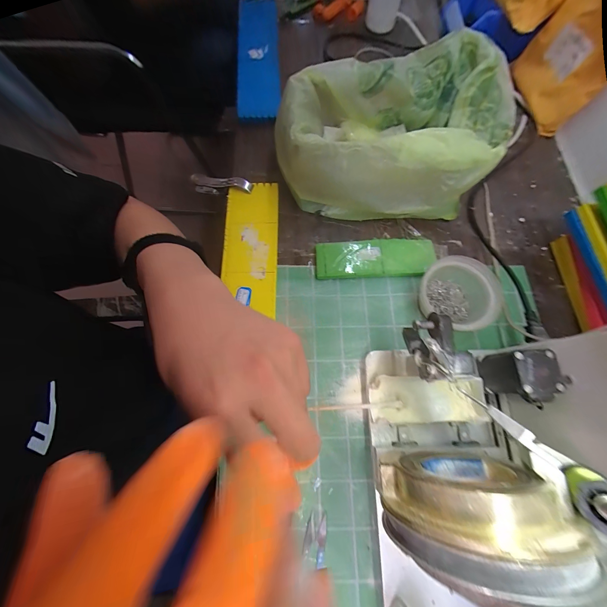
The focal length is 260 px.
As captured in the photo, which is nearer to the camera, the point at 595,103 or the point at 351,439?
the point at 351,439

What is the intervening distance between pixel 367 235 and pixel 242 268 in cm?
20.6

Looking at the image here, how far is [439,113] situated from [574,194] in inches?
11.27

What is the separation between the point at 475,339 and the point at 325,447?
0.257 metres

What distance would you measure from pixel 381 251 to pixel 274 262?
6.48 inches

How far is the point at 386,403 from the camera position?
31.6cm

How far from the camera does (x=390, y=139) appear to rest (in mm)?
337

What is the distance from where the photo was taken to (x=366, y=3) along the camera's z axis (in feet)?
1.861

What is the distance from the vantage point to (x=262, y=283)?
380mm

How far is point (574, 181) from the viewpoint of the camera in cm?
45.4

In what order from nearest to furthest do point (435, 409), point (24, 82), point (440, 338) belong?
point (440, 338)
point (435, 409)
point (24, 82)

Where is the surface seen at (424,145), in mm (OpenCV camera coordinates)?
(151, -197, 322)

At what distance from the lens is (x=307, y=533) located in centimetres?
30.3

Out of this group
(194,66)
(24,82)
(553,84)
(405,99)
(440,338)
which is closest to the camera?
(440,338)

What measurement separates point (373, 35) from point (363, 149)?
0.454 meters

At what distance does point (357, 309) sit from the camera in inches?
14.92

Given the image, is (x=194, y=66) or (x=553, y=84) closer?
(x=553, y=84)

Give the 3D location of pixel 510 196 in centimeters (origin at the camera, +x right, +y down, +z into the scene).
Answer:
(35.2, -18.2, 43.9)

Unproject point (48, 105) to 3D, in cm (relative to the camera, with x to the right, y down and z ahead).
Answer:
(-67.9, -52.8, 69.0)

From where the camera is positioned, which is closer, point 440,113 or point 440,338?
point 440,338

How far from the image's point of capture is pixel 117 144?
860mm

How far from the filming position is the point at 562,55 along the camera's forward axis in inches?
17.17

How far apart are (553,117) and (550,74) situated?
73 mm
